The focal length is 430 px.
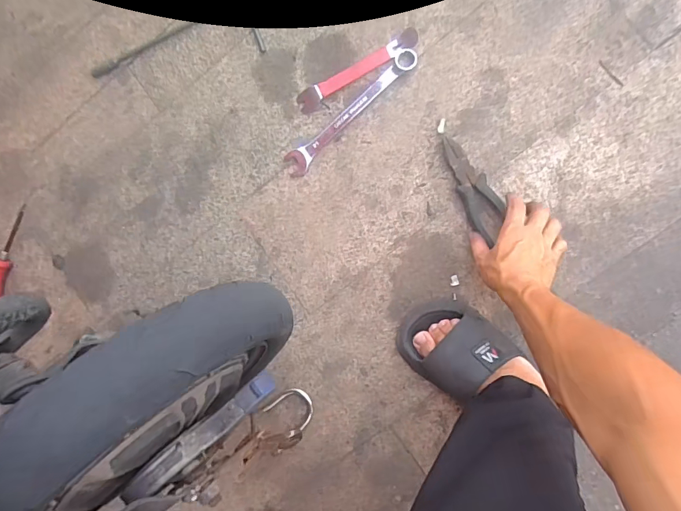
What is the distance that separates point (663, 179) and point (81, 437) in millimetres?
681

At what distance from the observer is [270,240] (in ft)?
2.156

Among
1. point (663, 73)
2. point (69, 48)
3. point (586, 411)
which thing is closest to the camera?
point (586, 411)

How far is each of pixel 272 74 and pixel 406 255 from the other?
0.341 m

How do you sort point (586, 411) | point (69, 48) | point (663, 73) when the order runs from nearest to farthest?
point (586, 411) < point (663, 73) < point (69, 48)

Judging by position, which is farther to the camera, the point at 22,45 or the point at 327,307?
the point at 22,45

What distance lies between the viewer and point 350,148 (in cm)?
62.9

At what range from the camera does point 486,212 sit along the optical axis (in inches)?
23.07

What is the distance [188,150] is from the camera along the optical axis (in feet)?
2.264

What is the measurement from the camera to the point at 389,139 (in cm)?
61.8

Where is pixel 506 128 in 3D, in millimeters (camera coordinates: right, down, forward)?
(232, -177, 581)

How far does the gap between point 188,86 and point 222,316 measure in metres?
0.479

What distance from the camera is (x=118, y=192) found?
71.5cm

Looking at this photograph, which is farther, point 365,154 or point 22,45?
point 22,45

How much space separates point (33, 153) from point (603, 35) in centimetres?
89.9

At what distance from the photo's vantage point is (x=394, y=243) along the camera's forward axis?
61.5 cm

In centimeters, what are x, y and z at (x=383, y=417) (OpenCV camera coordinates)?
(6.4, 23.8, 62.1)

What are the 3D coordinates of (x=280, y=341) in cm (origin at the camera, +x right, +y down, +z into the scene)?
(-7.2, 10.6, 52.5)

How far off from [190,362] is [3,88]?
0.738 metres

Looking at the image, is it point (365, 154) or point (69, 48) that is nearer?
point (365, 154)

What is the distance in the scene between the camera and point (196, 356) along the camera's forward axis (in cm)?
33.0

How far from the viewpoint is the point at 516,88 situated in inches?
22.71

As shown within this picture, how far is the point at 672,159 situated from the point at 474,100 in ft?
0.884
